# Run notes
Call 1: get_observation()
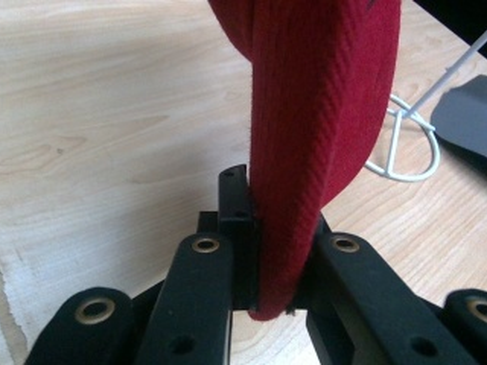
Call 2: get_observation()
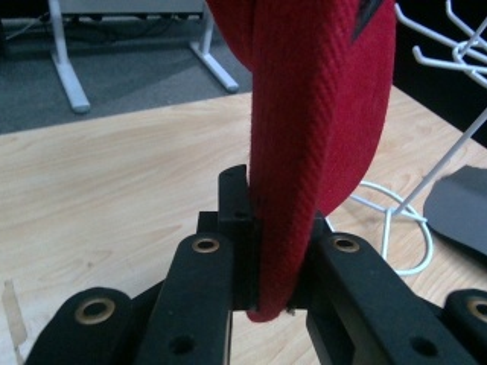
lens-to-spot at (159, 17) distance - 208.3 cm
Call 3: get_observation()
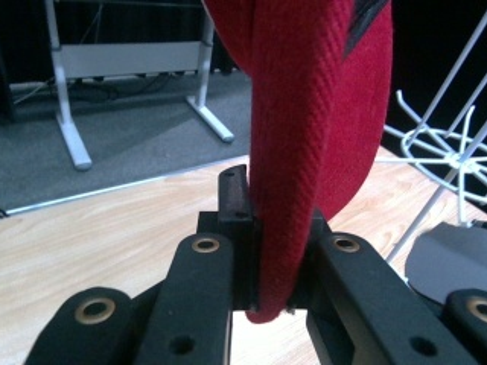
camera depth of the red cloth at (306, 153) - 6.8 cm
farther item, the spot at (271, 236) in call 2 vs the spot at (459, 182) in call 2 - the spot at (459, 182) in call 2
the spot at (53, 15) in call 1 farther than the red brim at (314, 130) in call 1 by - 25.0 cm
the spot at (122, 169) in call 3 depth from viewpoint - 143.3 cm
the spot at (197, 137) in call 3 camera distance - 175.3 cm
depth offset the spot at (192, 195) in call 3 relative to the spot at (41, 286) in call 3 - 15.9 cm
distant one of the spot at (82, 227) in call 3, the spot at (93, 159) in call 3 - the spot at (93, 159) in call 3
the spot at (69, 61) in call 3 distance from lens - 142.4 cm
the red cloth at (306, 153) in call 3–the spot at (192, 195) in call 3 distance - 43.8 cm
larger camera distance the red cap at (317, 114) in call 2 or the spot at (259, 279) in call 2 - the spot at (259, 279) in call 2
